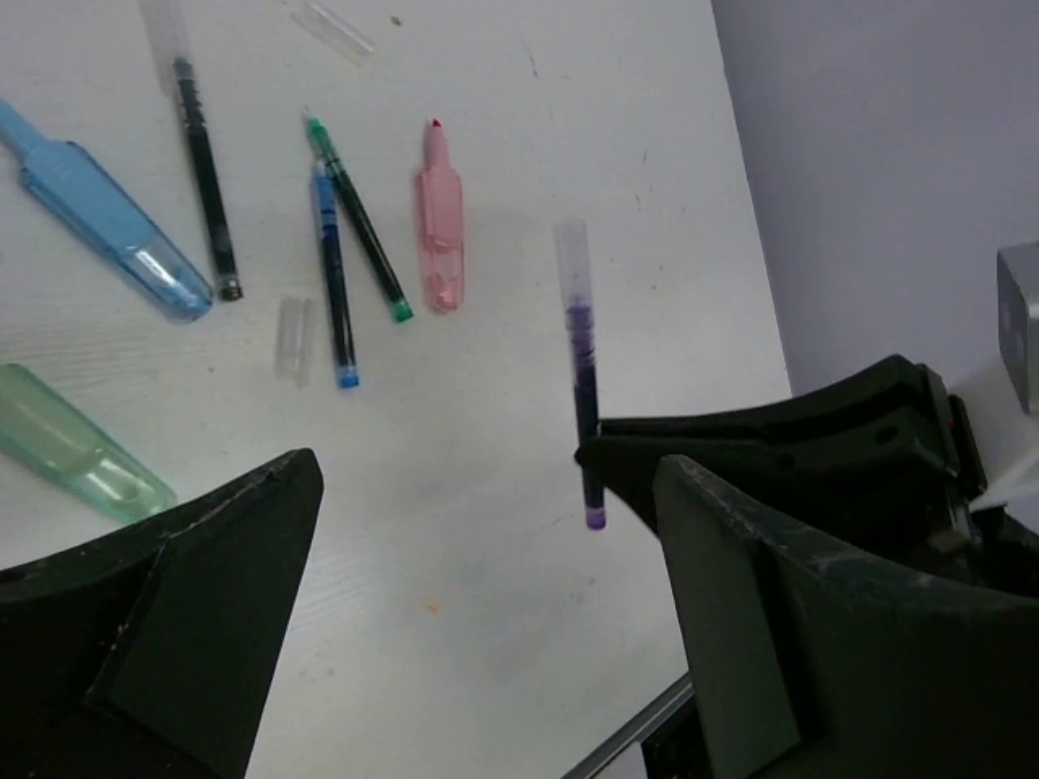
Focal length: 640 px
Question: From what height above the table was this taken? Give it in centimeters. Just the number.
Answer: 31.0

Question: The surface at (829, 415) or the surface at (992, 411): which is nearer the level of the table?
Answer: surface at (829, 415)

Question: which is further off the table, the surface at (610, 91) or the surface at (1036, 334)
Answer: surface at (1036, 334)

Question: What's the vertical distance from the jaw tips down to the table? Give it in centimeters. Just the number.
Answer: 19.1

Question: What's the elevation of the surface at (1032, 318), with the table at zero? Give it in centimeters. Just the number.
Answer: 27.1

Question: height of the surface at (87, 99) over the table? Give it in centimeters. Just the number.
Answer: 0.0

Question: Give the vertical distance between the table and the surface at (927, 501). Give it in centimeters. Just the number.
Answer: 24.2

